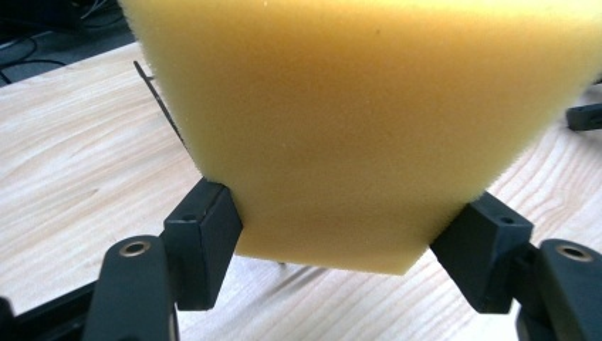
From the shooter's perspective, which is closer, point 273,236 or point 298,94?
point 298,94

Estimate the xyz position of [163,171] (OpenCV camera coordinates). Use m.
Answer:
(-0.113, 0.000, 0.254)

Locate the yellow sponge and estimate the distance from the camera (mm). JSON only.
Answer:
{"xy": [362, 121], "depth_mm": 52}

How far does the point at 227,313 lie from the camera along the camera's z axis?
0.642ft

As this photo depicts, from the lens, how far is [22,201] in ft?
0.77

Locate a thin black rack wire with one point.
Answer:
(159, 100)

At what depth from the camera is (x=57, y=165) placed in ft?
0.83

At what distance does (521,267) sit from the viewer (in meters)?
0.07

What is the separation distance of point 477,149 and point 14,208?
0.31 metres

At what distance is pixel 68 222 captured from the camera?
0.23 m

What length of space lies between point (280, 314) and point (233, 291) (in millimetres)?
34

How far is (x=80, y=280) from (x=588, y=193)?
0.39 metres

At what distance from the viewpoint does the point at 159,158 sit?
26.1 cm

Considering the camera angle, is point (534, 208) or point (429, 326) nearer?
point (429, 326)

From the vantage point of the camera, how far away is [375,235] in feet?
0.28

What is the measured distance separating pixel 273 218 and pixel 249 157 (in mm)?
26

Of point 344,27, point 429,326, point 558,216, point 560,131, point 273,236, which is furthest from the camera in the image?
point 560,131

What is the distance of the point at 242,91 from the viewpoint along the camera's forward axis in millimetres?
50

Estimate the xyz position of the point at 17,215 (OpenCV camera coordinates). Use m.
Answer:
(-0.213, 0.033, 0.229)
